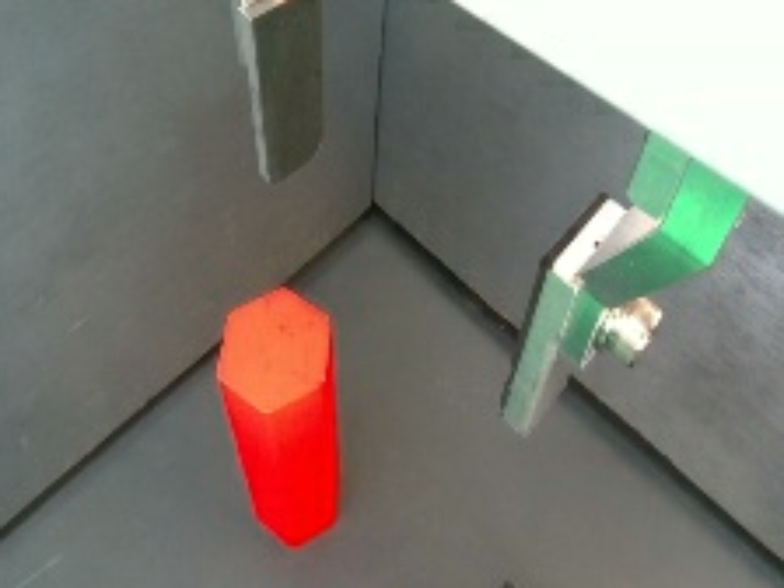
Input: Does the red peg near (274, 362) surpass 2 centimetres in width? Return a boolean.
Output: True
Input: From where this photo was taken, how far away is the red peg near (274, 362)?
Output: 9.0 inches
